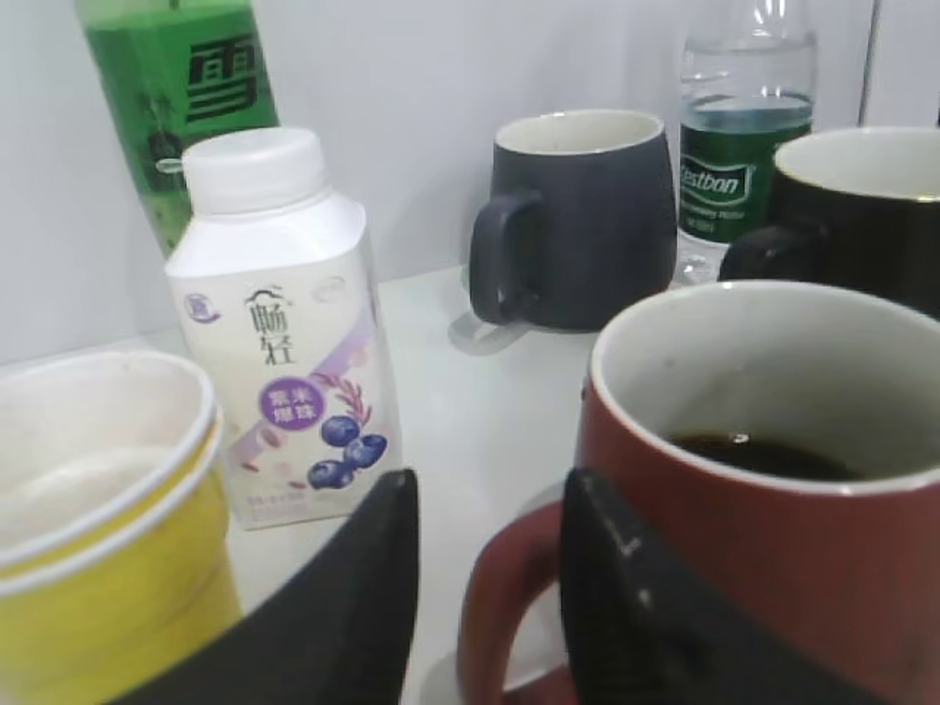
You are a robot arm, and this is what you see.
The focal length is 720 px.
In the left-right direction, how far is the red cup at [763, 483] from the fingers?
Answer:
right: 3.8 cm
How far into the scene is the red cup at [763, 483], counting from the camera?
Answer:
approximately 10.1 cm
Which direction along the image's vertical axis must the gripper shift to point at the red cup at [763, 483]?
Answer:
up
